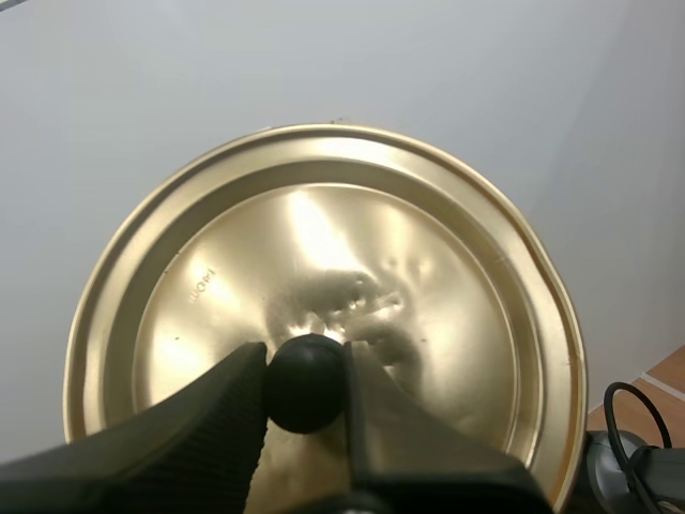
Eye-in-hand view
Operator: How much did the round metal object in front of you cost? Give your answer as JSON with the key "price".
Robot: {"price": "can't tell from the photo"}
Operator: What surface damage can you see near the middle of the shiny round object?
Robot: Small dents and dimples
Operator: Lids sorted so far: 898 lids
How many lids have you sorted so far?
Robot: 898 lids
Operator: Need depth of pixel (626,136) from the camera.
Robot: 56cm or so.
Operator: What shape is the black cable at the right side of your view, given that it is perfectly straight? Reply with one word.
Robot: Curved
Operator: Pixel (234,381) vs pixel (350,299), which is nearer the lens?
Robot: That's pixel (234,381).
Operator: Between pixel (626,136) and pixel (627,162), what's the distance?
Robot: Around 4cm, point to point.
